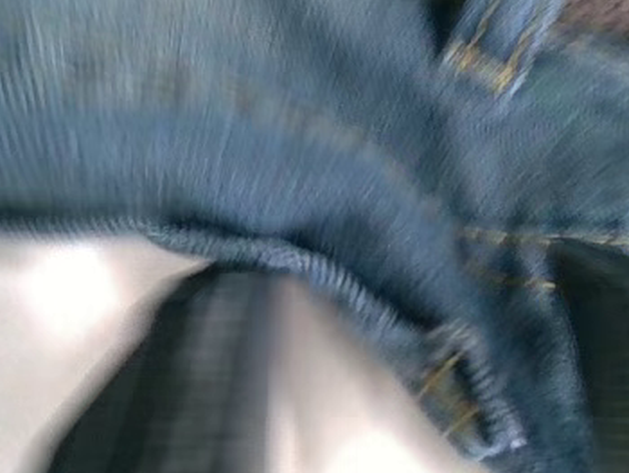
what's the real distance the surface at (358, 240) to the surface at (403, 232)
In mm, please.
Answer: I'd say 6 mm.
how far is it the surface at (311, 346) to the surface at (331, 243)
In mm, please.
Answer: Around 18 mm.
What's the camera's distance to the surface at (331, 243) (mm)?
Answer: Maybe 91 mm.
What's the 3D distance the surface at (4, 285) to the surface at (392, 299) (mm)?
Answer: Close to 48 mm.
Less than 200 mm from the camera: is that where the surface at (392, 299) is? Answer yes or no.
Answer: Yes.
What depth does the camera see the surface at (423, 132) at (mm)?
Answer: Its depth is about 95 mm.
